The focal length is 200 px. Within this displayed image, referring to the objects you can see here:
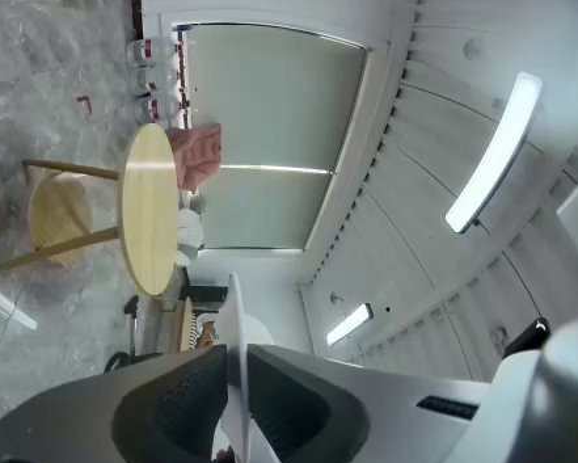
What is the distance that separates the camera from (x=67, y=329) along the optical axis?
56.9cm

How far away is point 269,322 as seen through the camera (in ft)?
12.01

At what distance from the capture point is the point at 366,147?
8.417 feet

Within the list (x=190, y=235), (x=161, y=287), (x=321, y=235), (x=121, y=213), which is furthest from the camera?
(x=321, y=235)

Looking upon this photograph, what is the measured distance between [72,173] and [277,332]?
3850mm

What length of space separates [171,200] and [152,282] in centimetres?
38.2

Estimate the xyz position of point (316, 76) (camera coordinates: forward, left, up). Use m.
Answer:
(2.088, -0.404, 1.794)

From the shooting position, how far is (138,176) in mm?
398

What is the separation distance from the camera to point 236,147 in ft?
7.99

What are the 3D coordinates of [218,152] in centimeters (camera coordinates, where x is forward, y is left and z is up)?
(230.6, 84.4, 101.1)

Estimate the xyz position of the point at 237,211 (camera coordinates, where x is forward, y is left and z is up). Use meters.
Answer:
(3.115, 0.811, 0.328)

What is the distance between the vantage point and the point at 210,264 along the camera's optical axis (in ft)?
11.48

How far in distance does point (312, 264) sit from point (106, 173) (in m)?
3.83

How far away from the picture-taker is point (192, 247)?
271.3 centimetres

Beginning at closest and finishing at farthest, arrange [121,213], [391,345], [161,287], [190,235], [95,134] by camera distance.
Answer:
[121,213]
[161,287]
[95,134]
[391,345]
[190,235]

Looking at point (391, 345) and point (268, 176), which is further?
point (268, 176)

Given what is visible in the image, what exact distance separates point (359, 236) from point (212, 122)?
8.295 feet

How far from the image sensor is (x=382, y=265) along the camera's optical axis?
8.216ft

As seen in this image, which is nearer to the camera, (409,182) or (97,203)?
(97,203)

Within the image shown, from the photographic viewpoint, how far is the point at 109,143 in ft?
3.51

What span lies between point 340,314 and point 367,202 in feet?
6.03

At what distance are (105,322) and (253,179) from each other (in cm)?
248.4
